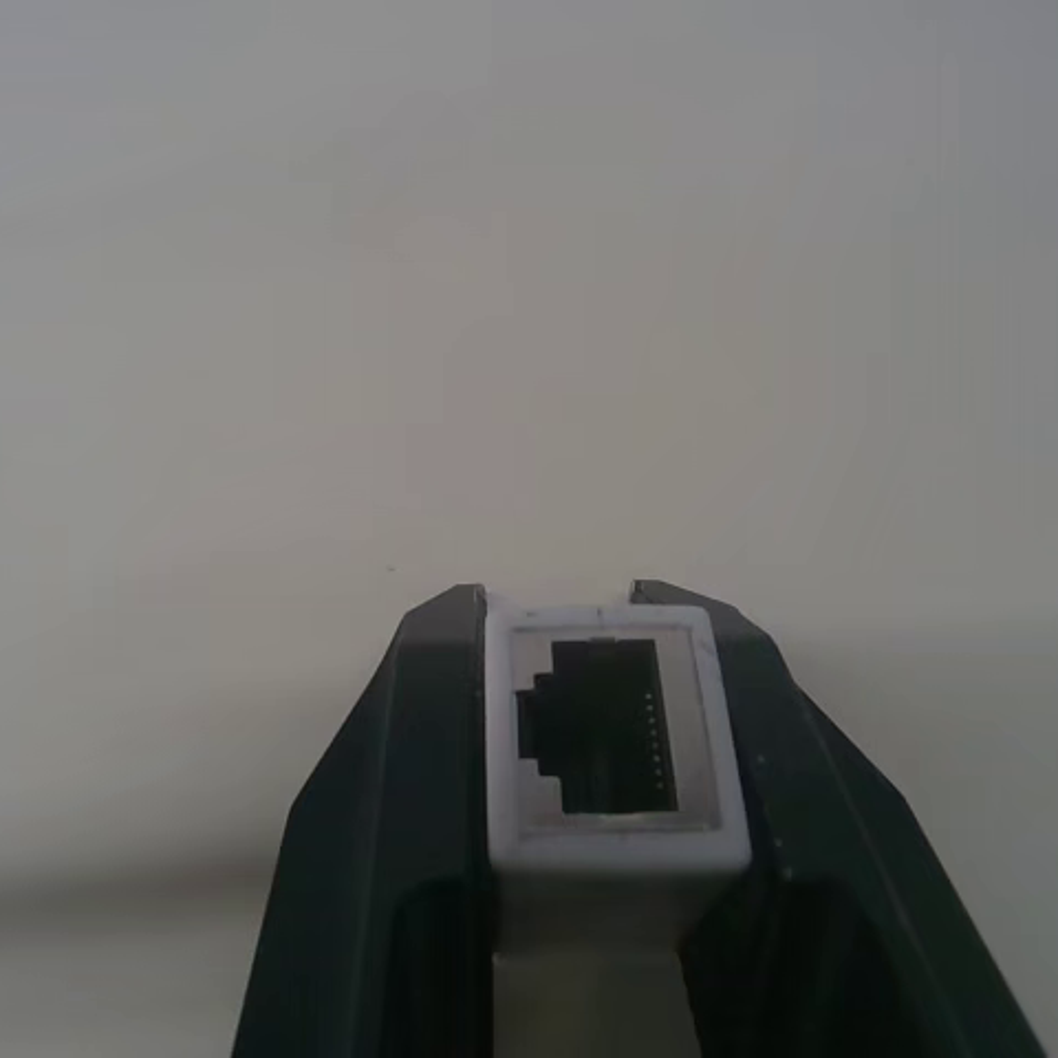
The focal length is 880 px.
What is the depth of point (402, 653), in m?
0.076
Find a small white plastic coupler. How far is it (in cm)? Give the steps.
Position in the image: (602, 737)
Edge pixels: (612, 608), (622, 947)
Apparent size = sqrt((622 - 612)**2 + (947 - 608)**2) = 339 px
Real size ~ 2.9 cm
Depth = focal length * real size / apparent size = 880 * 2.9 / 339 = 7.5 cm
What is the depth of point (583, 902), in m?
0.066
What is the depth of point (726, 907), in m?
0.065
